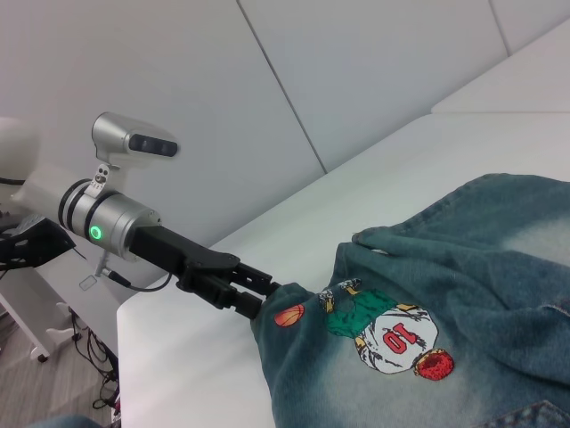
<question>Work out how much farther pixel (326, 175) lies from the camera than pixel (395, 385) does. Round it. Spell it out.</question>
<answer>fifty-two centimetres</answer>
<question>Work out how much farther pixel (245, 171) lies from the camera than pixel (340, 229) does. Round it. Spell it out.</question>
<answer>twenty centimetres</answer>
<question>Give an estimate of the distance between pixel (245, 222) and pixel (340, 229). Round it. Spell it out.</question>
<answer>twenty-six centimetres</answer>
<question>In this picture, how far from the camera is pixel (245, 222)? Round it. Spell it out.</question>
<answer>eighty-eight centimetres</answer>
